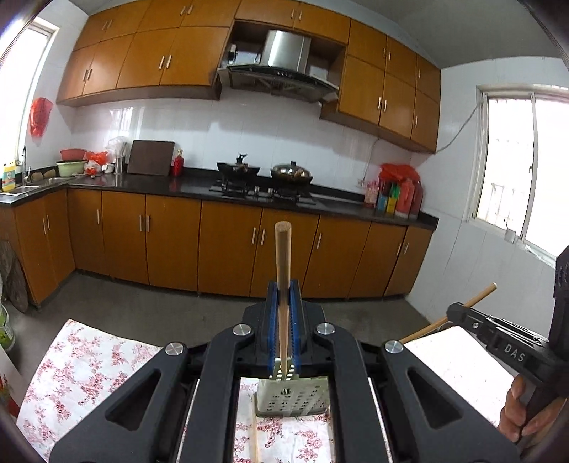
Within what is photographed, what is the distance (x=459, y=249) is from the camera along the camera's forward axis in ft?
4.449

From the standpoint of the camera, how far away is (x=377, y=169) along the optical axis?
1965mm

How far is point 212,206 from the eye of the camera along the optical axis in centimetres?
125.3

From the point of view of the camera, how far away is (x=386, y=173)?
1.879 meters

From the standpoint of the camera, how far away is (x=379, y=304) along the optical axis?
1757mm

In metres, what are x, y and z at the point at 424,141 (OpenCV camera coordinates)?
(1.284, -0.821, 1.582)

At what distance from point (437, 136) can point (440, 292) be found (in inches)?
56.99

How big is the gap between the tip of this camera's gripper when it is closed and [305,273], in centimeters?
143.4

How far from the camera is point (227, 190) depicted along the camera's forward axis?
1.393 metres

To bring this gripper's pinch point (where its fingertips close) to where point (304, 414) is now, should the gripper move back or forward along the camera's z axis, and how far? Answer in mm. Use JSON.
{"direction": "forward", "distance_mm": 150}

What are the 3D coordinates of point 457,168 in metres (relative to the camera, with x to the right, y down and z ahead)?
(1.498, -0.544, 1.390)

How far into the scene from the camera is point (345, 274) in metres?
1.601

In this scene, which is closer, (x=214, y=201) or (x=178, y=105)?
(x=214, y=201)

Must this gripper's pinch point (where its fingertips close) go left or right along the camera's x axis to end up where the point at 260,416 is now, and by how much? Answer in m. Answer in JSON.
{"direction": "left", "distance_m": 0.039}

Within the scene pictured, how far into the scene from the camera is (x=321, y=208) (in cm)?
141.4

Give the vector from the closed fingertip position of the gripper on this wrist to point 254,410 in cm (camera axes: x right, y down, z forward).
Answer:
(-5.0, 26.7, 14.7)

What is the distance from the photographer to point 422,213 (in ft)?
5.912

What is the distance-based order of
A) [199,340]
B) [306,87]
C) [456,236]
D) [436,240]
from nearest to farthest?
[199,340]
[306,87]
[456,236]
[436,240]

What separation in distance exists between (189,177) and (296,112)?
104.7cm

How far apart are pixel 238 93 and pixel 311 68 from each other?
69.6cm

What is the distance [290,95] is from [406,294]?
209.5cm

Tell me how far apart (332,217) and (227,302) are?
94.3cm

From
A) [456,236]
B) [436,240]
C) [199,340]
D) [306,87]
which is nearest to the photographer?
[199,340]

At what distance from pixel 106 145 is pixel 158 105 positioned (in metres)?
0.578

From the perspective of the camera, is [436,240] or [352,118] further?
[436,240]

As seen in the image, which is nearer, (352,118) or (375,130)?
(352,118)

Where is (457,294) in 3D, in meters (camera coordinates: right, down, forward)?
(1.403, 0.511, 1.311)
